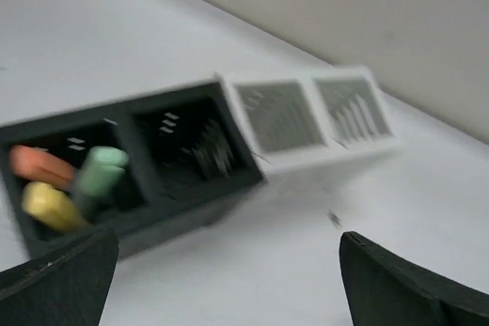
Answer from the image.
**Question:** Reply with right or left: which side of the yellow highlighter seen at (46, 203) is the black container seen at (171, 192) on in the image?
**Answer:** right

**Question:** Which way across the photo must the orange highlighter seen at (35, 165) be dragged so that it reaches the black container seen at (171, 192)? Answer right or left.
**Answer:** right

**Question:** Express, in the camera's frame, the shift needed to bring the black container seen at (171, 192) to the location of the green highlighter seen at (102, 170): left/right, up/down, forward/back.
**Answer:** 0.048 metres left, 0.016 metres up, 0.015 metres back

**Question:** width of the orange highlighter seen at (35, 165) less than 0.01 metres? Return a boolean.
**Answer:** false

